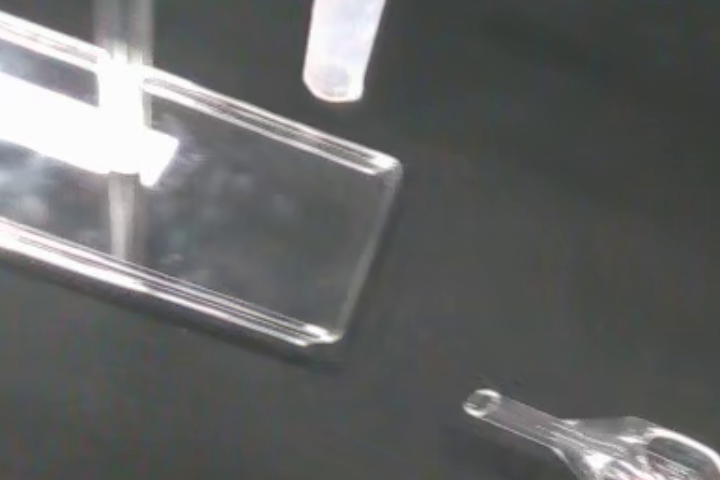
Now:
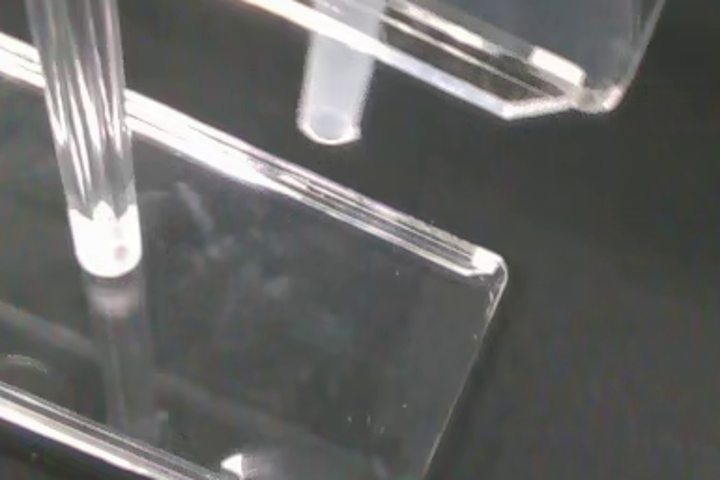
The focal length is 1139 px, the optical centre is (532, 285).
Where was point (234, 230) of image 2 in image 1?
[209, 145]
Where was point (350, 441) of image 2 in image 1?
[302, 275]
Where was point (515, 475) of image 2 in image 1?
[417, 294]
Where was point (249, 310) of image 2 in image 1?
[223, 195]
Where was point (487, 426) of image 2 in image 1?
[395, 265]
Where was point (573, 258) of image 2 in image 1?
[445, 159]
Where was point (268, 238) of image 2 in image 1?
[230, 149]
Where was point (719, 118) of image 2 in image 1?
[542, 67]
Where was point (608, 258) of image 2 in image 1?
[470, 159]
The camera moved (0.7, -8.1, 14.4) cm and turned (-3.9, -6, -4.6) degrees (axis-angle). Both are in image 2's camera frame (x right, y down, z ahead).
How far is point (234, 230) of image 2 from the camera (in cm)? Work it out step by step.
Same point in image 1: (209, 145)
Lens distortion: small
Corrected for the turn = (209, 145) rotated by (3.9, 6, 4.6) degrees = (347, 49)
Shift in y = 49 - 230 = -181 px
Pixels from centre = 49 - 285 = -236 px
Depth = (focal length × move down - pixels from centre × move ahead) / shift = (1139 × (-8.1) - (-236) × 14.4) / (-181) = (-9225.9 - (-3398.4)) / (-181) = -5827.5 / (-181) = 32.2 cm
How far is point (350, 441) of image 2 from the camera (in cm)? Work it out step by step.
Same point in image 1: (302, 275)
Lens distortion: small
Corrected for the turn = (302, 275) rotated by (3.9, 6, 4.6) degrees = (428, 185)
Shift in y = 185 - 441 = -256 px
Pixels from centre = 185 - 285 = -100 px
Depth = (focal length × move down - pixels from centre × move ahead) / shift = (1139 × (-8.1) - (-100) × 14.4) / (-256) = (-9225.9 - (-1440)) / (-256) = -7785.9 / (-256) = 30.4 cm
